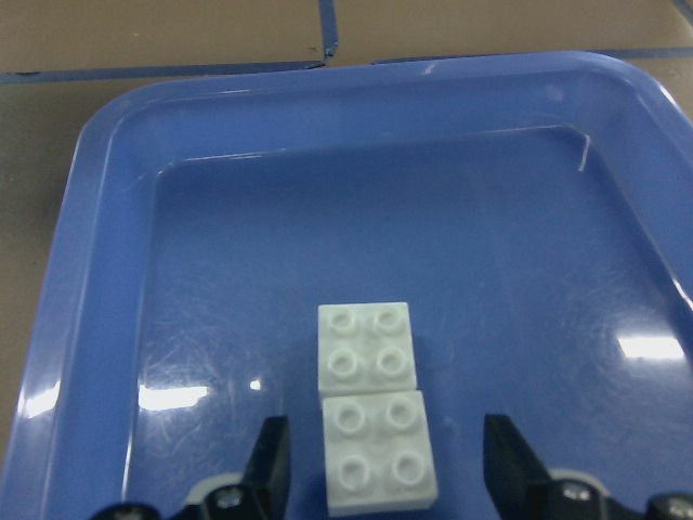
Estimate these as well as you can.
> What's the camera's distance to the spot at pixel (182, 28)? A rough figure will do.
The spot at pixel (182, 28) lies at roughly 0.32 metres from the camera.
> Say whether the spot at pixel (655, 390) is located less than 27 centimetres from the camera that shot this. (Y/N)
Y
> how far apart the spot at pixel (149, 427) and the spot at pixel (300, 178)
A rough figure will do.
The distance separating the spot at pixel (149, 427) and the spot at pixel (300, 178) is roughly 0.13 metres.
